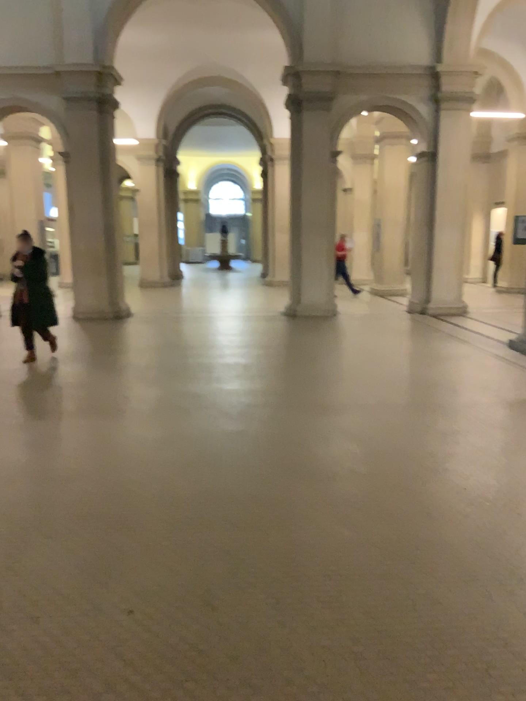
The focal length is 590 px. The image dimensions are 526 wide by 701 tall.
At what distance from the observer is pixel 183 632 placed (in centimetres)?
231

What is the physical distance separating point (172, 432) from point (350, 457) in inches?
55.4

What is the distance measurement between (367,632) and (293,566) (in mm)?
532

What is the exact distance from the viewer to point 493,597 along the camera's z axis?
2.54 m

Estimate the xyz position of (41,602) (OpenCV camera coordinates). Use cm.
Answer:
(-94, 111, 251)

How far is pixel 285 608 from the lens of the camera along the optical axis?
246 centimetres

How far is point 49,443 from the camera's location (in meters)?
4.36

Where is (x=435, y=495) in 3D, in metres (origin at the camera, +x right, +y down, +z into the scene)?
(1.03, 0.91, 3.49)

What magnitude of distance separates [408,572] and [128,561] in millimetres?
1314

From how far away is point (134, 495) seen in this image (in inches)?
137

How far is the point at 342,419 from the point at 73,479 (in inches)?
87.2

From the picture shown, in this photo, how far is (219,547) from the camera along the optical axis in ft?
9.59

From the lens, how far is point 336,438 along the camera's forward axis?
4.46m

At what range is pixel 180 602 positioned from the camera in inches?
98.1

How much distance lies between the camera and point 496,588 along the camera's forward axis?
8.54 ft

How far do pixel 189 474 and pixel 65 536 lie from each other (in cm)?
96

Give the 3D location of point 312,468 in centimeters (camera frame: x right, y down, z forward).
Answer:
(34, 83, 390)
